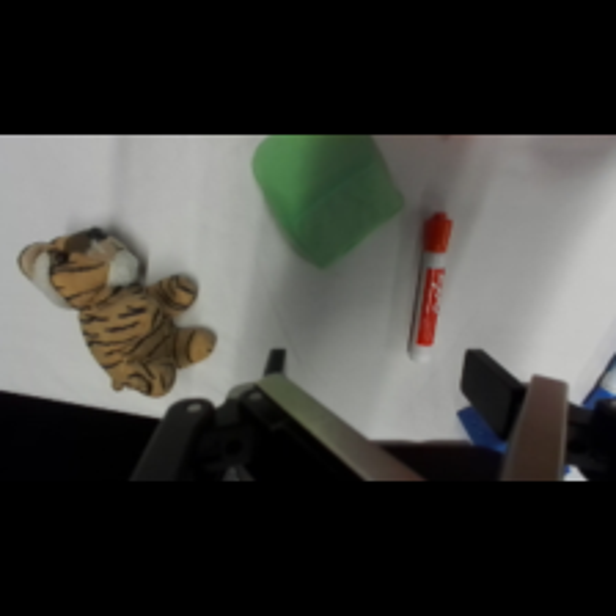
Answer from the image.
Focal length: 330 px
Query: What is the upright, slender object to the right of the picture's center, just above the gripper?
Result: It is a marker with a red cap.
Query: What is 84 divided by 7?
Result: It is 12
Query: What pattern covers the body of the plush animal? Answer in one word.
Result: Stripes
Query: I'm wondering how far the pen at <430, 281> is from the tiger toy at <116, 309>. (Unit: cm)
Result: 23.3 cm
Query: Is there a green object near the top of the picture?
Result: Yes, a green object is near the top of the picture.
